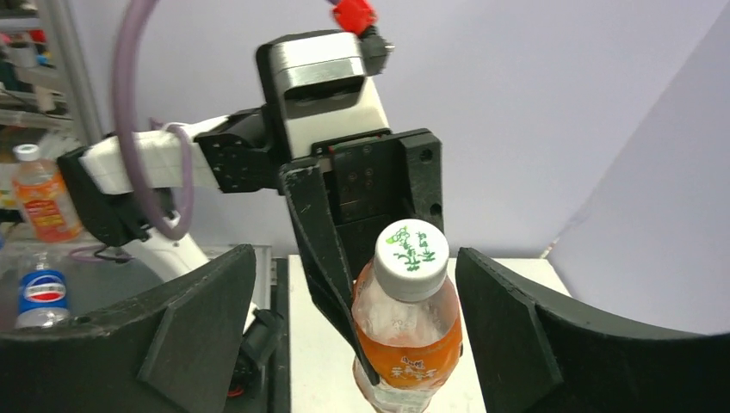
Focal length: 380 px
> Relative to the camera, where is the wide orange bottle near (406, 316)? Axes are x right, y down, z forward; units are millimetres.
(18, 46, 154)
